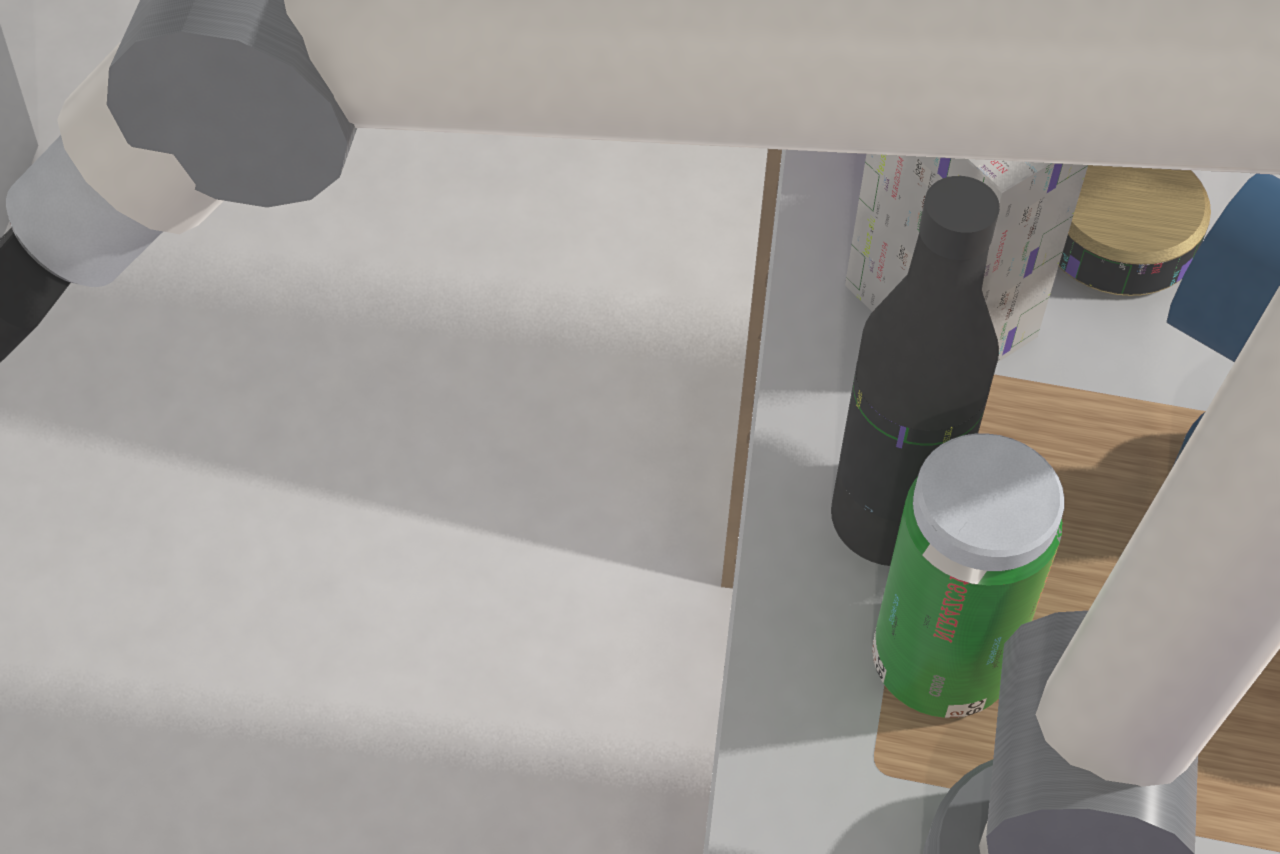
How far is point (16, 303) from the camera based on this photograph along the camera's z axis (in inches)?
26.99

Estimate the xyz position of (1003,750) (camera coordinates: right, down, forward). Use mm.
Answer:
(138, 123, 795)

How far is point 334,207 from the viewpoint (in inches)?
90.15

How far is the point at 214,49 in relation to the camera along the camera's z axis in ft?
2.06

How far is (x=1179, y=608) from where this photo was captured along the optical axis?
66.6 cm

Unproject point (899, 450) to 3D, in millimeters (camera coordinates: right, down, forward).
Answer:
(115, 10, 929)

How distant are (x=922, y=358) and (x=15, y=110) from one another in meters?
1.60

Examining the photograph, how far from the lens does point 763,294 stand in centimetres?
165.0

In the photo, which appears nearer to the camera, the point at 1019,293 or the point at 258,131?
the point at 258,131

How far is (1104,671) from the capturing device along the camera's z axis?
71.9 cm

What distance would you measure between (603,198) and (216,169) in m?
1.64

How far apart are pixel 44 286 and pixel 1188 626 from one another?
0.39m

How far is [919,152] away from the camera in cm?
56.5

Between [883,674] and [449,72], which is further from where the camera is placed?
[883,674]

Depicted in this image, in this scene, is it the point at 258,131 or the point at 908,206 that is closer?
the point at 258,131

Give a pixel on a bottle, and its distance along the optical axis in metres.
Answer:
(918,367), 0.886 metres

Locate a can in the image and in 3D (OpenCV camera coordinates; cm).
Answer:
(1135, 229), at (25.8, -10.3, 108.7)

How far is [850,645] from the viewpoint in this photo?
0.98 m

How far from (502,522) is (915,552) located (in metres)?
1.22
